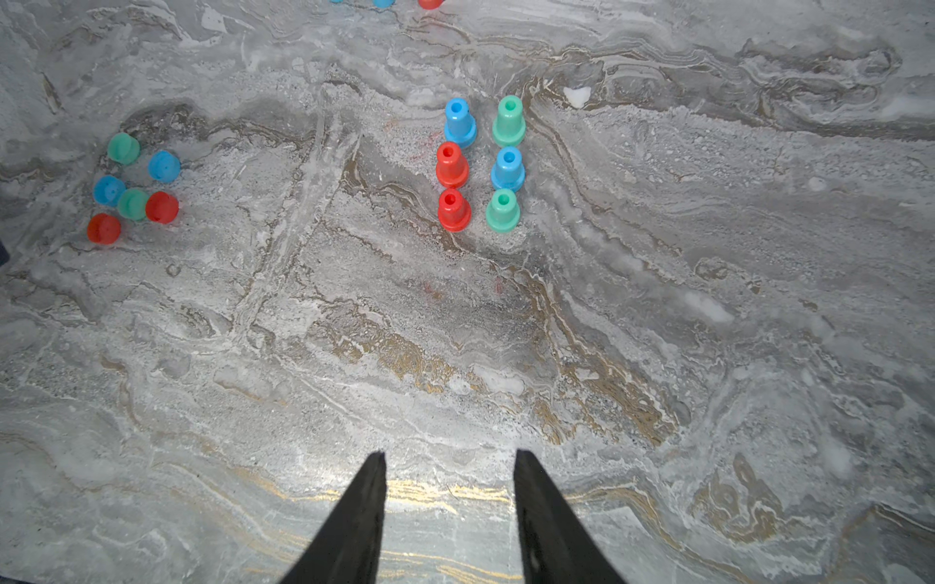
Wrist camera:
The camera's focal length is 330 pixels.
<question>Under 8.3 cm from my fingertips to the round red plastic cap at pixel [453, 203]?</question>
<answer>no</answer>
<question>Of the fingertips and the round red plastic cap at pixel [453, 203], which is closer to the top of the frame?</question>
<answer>the round red plastic cap at pixel [453, 203]</answer>
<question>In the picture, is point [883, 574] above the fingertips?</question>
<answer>no</answer>
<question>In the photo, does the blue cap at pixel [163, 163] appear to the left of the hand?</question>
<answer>yes</answer>
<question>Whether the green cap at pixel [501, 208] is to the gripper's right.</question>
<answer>yes</answer>
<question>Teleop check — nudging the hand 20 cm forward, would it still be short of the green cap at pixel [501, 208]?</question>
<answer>no</answer>
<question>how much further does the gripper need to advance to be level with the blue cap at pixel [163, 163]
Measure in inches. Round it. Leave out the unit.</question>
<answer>10</answer>
